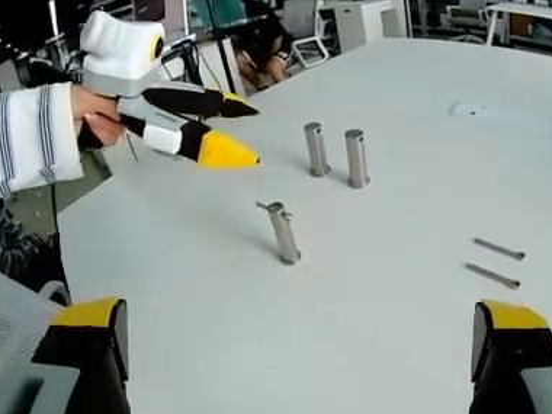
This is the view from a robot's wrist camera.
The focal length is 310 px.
**Question:** How far off is the pinned upright pin near (279, 230) from whoever took this picture, in m? Roughly is fine. Leave out the unit.
**Answer:** 0.25

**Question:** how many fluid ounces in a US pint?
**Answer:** 16 fluid ounces

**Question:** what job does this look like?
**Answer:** Putting cotter pins into metal pins

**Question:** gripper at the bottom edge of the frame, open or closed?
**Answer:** Open

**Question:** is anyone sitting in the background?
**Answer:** Yes, near the top

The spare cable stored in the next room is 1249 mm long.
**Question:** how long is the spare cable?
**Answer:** The spare cable is 1249 mm long.

